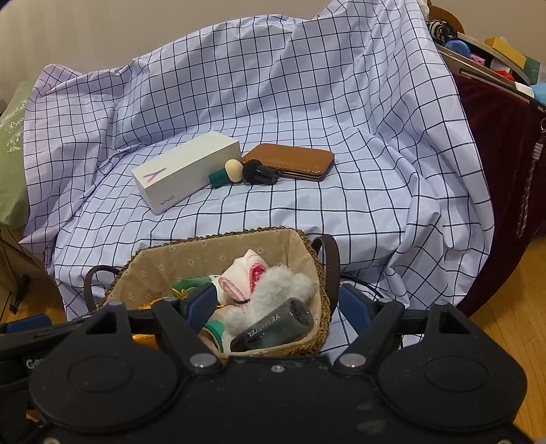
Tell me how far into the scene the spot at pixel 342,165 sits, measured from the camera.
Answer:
40.6 cm
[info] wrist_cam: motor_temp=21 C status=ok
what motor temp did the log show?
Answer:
21 C
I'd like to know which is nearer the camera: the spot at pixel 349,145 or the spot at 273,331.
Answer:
The spot at 273,331
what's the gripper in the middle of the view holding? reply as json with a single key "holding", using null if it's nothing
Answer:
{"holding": null}
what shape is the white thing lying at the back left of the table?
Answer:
it's a long rectangular box shape.
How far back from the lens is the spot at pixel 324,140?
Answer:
49.1 cm
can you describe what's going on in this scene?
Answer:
a table is covered with a white cloth that has a dark grid pattern and also hangs up behind it. a beige fabric bin with handles sits near the front with a mix of soft items and a dark bottle inside, and a white box, a brown flat item and a few small dark objects are further back. black robot gripper parts show along the bottom, with a wooden floor off to the right.
